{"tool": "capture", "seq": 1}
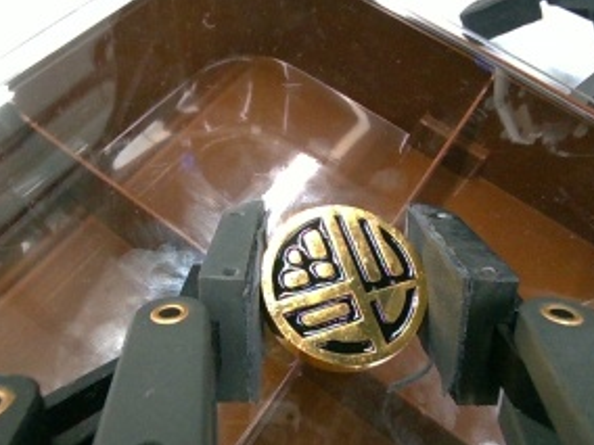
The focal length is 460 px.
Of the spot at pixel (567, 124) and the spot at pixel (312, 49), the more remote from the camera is the spot at pixel (312, 49).
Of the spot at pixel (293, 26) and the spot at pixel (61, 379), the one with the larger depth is the spot at pixel (293, 26).
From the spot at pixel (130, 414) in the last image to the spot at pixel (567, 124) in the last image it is 18.4 centimeters.
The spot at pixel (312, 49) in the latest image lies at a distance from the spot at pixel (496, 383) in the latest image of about 18.9 centimeters.
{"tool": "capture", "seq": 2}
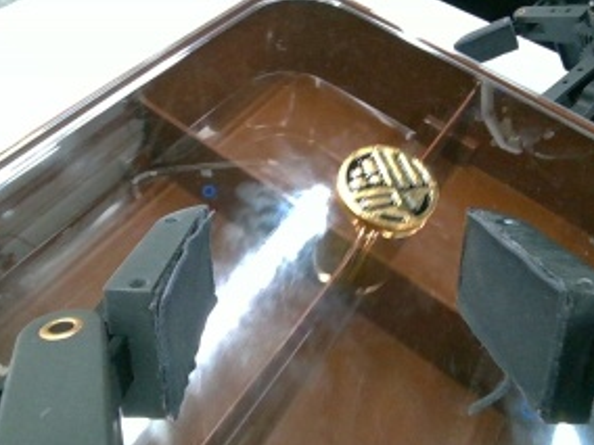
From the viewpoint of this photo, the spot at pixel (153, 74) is 21.4 centimeters away.
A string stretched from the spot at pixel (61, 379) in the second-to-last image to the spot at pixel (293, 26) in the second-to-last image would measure 18.5 centimeters.
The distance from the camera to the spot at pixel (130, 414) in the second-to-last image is 5.2 centimeters.
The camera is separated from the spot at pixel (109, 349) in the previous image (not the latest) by 17.3 centimeters.
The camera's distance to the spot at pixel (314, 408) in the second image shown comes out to 19.3 centimeters.
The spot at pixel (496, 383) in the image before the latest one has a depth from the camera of 7.8 centimeters.
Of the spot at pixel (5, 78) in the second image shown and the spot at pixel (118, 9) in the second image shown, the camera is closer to the spot at pixel (5, 78) in the second image shown.
